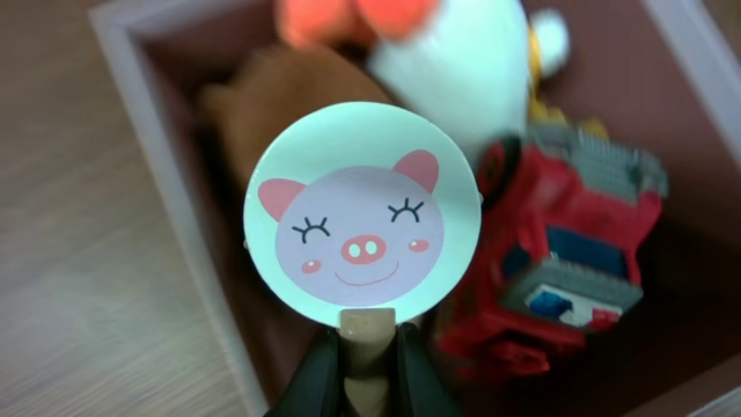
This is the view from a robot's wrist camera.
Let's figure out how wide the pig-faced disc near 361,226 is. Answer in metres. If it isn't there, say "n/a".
approximately 0.053 metres
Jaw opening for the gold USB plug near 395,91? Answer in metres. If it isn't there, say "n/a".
n/a
